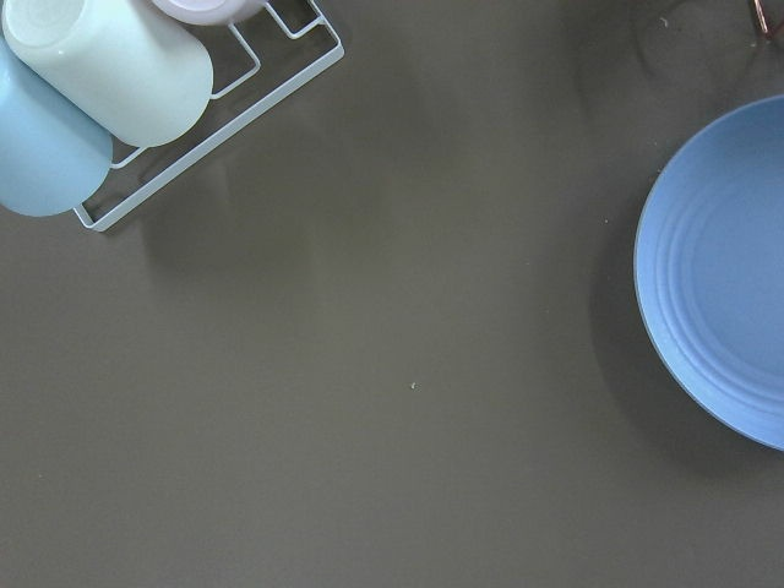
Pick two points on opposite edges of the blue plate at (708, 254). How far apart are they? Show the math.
Real span ≈ 17.7 cm
Edges: (709, 126), (709, 410)
Span in pixels = 410 - 126 = 284 px
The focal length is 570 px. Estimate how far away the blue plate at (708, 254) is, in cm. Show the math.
Distance from the camera = focal length · real span / span in pixels = 570 · 17.7 / 284 = 35.5 cm
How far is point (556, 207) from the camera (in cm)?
39.0
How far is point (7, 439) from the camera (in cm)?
41.5
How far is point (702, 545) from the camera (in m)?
0.361
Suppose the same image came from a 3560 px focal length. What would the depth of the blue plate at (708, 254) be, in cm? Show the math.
Distance from the camera = focal length · real span / span in pixels = 3560 · 17.7 / 284 = 221.9 cm
